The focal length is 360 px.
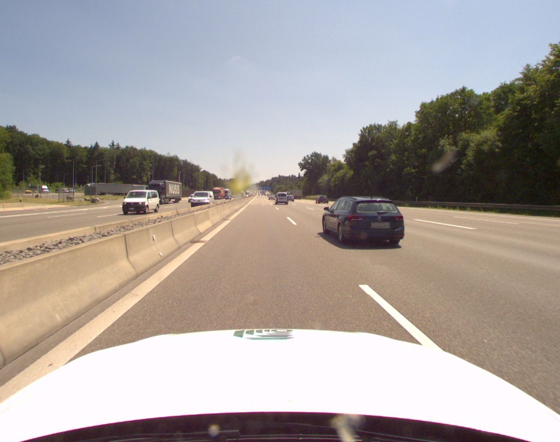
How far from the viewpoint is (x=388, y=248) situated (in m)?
10.5

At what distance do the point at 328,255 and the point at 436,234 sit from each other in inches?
259

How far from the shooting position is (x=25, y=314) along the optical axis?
3.75 meters

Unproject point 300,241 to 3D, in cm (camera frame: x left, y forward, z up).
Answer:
(-61, 1182, -64)

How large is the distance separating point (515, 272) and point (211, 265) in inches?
235

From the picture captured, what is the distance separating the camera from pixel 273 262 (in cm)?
821

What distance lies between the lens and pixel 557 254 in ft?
31.3

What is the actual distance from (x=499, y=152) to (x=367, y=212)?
31.2 meters

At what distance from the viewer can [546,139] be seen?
98.5ft

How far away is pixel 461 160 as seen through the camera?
45.2 m

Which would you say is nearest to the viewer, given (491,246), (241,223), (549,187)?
(491,246)

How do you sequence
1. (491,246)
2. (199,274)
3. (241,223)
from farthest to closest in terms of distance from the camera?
(241,223), (491,246), (199,274)

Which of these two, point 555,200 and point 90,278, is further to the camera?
point 555,200

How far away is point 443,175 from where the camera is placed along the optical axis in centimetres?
4667

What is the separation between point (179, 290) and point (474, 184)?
44367 mm

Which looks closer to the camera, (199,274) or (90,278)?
(90,278)

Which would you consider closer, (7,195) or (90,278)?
(90,278)

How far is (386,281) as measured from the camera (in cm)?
650

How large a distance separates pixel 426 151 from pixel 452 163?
11.7 m

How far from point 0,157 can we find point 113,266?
76.5 meters

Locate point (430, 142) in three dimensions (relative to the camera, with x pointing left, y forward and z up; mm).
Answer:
(-21700, 53833, 11534)

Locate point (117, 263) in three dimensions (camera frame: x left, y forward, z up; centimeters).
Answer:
(282, 614, -71)

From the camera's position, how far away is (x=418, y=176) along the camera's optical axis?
59352 mm
